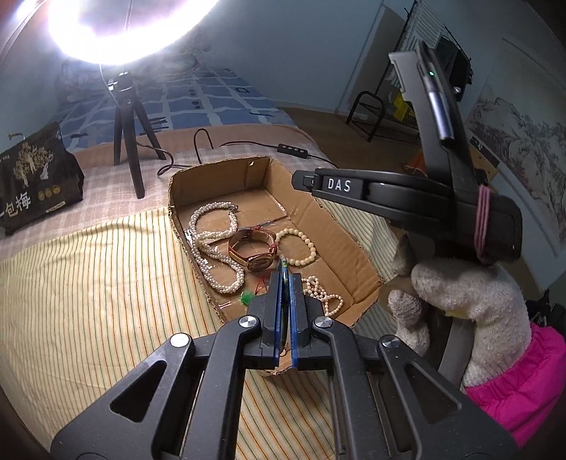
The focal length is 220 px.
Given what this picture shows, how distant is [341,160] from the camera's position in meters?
1.281

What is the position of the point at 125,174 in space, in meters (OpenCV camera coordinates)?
(-0.290, -0.090, 0.318)

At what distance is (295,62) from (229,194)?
1.637 m

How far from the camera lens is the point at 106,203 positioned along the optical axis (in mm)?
266

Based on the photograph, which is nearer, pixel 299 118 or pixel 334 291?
pixel 334 291

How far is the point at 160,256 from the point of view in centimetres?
24.2

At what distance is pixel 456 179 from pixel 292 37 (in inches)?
70.26

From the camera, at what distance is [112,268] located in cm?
20.9

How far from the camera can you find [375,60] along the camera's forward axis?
1555 mm

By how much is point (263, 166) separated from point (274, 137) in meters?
0.224

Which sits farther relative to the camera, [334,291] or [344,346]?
[334,291]

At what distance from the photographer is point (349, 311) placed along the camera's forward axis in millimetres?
237

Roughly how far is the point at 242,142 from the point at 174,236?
0.285m

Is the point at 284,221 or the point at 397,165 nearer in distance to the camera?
the point at 284,221

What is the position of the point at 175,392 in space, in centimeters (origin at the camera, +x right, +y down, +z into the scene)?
(-3.1, 4.9, 4.3)

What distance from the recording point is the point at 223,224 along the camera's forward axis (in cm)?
29.6

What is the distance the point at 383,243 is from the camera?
36.1cm
